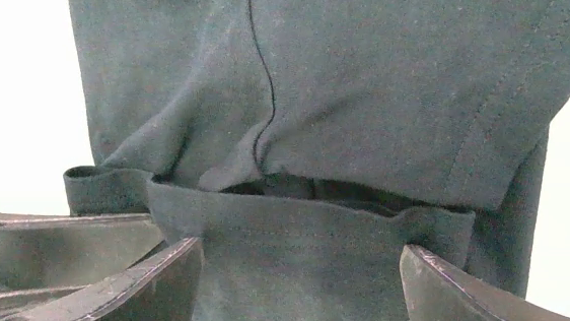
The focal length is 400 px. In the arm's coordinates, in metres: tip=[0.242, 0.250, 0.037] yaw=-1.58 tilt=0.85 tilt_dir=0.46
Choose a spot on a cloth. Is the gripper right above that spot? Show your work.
Cloth: pixel (312, 118)
Where the gripper would land: (306, 251)
Error right in the image ≈ 0.001 m
Error up in the image ≈ 0.051 m
Image right, in the arm's axes = (cos(yaw), sin(yaw)) = (cos(-1.58), sin(-1.58)) = (-0.009, -1.000)
Image up, in the arm's axes = (-sin(yaw), cos(yaw)) = (1.000, -0.009)
Move = error right · image right + error up · image up = 0.001 · (-0.009, -1.000) + 0.051 · (1.000, -0.009) = (0.051, -0.001) m
Goal = tip + move = (0.242, 0.250) + (0.051, -0.001) = (0.293, 0.249) m
Distance to move = √(0.051² + (-0.001)²) = 0.051 m
Lined up (within 0.02 m)? 0.051 ≥ 0.02, so no
